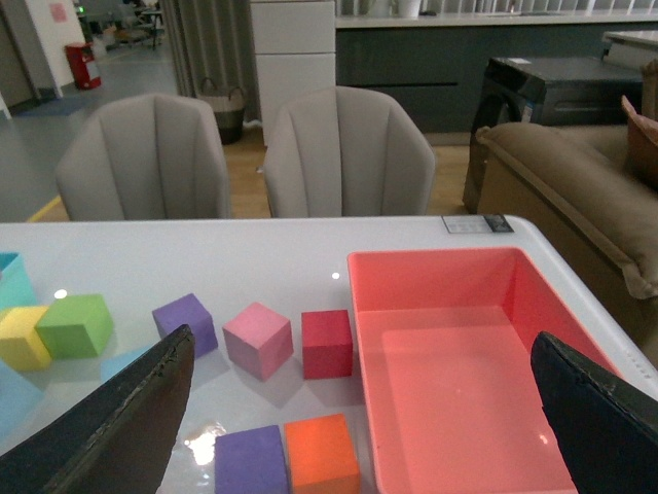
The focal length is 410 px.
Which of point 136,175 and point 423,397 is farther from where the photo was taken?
point 136,175

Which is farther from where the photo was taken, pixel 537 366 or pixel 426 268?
pixel 426 268

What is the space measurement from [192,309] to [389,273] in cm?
27.3

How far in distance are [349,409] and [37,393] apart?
0.385 meters

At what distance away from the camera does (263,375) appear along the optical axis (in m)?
0.513

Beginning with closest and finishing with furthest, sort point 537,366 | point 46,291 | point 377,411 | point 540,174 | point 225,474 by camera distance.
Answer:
point 537,366, point 225,474, point 377,411, point 46,291, point 540,174

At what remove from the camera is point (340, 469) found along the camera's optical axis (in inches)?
14.20

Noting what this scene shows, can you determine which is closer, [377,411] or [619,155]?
[377,411]

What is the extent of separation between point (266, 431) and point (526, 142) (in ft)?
4.681

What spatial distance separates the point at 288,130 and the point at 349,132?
0.551 feet

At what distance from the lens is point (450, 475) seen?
40.8 centimetres

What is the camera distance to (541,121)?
68.01 inches

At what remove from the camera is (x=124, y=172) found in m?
1.169

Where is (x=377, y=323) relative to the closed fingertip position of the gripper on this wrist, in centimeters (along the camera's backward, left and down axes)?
(-49.5, -6.2, 8.1)

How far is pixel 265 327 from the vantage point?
0.514m

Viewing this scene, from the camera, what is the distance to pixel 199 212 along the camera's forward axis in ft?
3.811

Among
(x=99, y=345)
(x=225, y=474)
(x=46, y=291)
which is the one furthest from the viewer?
(x=46, y=291)

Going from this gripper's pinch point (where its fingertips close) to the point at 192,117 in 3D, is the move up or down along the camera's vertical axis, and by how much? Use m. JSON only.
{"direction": "up", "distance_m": 0.379}

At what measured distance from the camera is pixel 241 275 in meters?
0.715

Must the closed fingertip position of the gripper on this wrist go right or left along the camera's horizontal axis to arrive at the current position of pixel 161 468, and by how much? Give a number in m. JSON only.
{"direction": "left", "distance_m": 0.043}

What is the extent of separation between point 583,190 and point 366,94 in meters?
0.663

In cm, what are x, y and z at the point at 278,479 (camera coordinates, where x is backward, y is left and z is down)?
(-34.7, 4.4, 19.4)

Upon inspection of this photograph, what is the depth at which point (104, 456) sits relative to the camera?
0.066 metres

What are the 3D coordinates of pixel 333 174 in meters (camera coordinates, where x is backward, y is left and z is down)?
(-1.141, -0.012, -0.216)

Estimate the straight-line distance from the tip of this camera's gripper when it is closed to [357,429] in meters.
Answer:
0.402

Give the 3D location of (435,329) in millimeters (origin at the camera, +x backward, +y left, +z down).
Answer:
(-584, -151, 111)

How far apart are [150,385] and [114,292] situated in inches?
26.65
